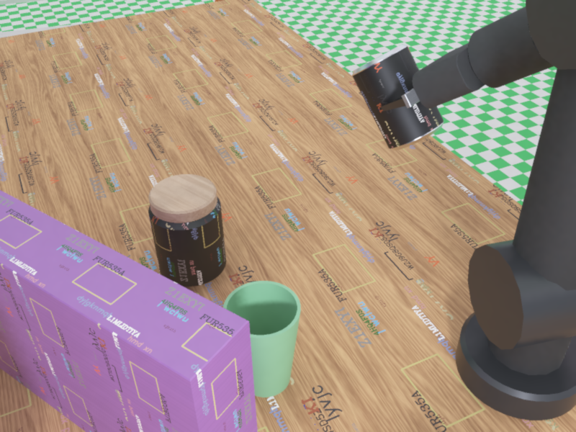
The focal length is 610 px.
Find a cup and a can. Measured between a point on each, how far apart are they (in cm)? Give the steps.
Cup: at (267, 318), depth: about 56.1 cm
Can: at (388, 88), depth: about 71.6 cm
Difference across the image: about 27.9 cm
Depth difference = 71.6 - 56.1 = 15.5 cm
Distance = sqrt(difference across the image^2 + depth difference^2) = sqrt(27.9^2 + 15.5^2) = 31.9 cm
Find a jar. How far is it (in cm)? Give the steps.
Position in the image: (187, 229)
Edge pixels: (178, 175), (198, 284)
Size in pixels = sqrt((198 - 178)^2 + (284 - 175)^2) = 111 px
Actual size: about 11.8 cm
Distance = focal length * actual size / size in pixels = 610 * 11.8 / 111 = 64.8 cm
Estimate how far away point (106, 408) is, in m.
0.464
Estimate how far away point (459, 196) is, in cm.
79.3
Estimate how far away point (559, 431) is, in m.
0.524
